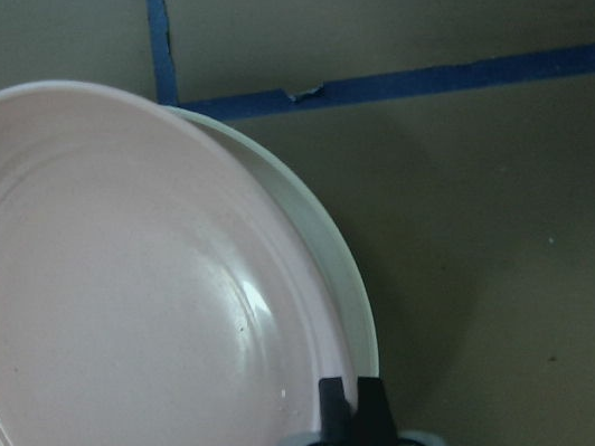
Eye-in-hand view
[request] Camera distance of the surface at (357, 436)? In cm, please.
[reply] 12.5 centimetres.
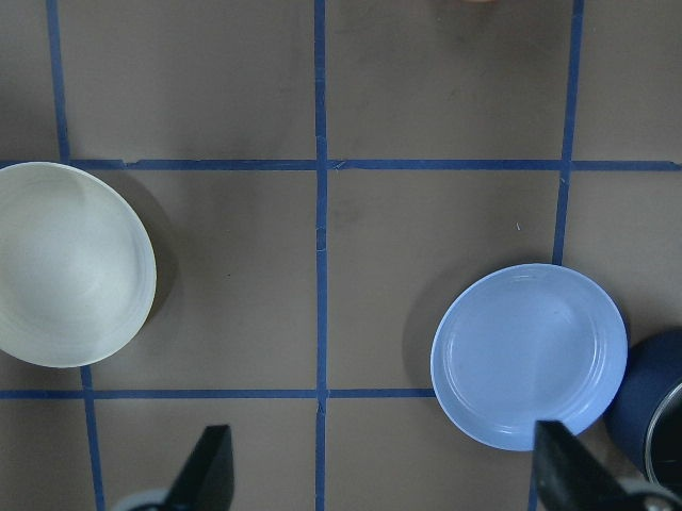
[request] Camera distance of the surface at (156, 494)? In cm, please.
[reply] 55.1 centimetres.
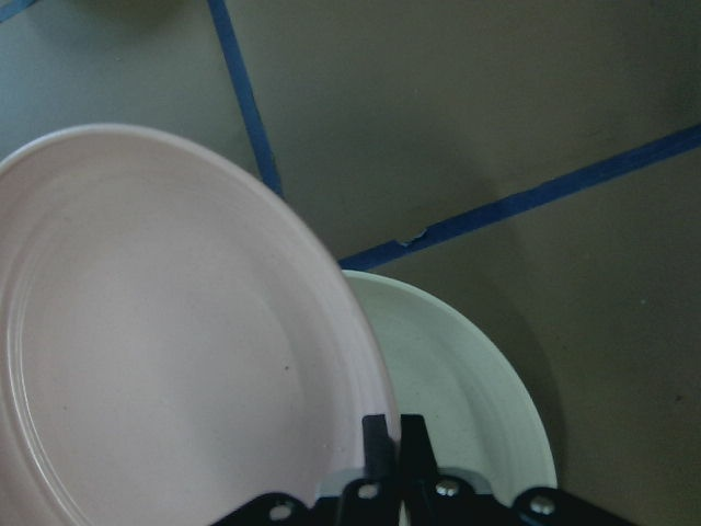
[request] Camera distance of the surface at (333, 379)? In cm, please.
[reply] 16.4 centimetres.
